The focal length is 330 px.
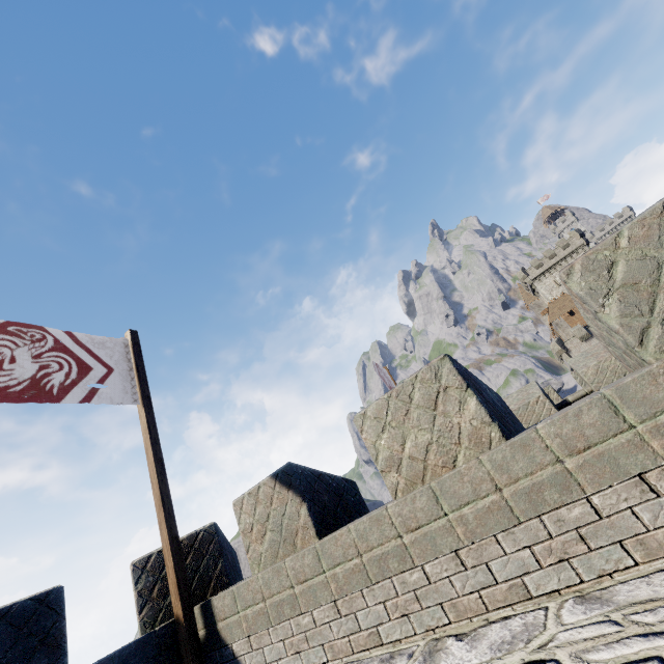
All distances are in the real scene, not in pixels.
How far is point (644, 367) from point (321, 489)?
3.71 metres

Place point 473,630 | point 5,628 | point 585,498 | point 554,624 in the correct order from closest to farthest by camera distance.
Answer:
point 554,624
point 585,498
point 473,630
point 5,628

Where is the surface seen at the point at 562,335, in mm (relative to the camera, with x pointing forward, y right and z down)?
(57156, 39741, 625)

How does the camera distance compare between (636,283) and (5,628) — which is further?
(5,628)

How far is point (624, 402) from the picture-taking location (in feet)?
7.73

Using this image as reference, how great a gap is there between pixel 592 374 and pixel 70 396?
12695 mm

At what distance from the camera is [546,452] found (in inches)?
101

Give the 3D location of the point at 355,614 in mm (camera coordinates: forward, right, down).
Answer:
(3285, 231, 2798)

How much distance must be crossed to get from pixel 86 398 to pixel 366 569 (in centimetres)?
476

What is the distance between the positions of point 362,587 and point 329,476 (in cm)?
160

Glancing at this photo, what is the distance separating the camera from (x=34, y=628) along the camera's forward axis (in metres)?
3.92

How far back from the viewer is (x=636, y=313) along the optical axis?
260 centimetres

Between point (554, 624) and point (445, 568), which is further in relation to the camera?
point (445, 568)

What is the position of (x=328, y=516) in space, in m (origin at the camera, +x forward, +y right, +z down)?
(4.29, -0.05, 2.38)

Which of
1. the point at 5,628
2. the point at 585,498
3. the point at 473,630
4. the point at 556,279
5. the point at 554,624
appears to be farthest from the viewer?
the point at 556,279

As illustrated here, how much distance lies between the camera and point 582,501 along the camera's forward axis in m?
2.42

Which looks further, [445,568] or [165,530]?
[165,530]

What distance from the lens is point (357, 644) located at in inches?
127

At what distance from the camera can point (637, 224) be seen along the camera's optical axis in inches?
105

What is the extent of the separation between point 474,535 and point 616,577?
91cm

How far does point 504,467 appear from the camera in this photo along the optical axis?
2.72 m

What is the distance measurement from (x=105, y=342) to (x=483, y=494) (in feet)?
20.9

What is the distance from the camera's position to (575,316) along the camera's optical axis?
54812 millimetres
